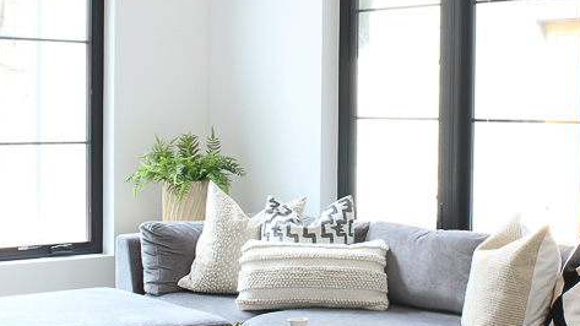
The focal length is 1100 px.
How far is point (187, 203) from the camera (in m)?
6.062
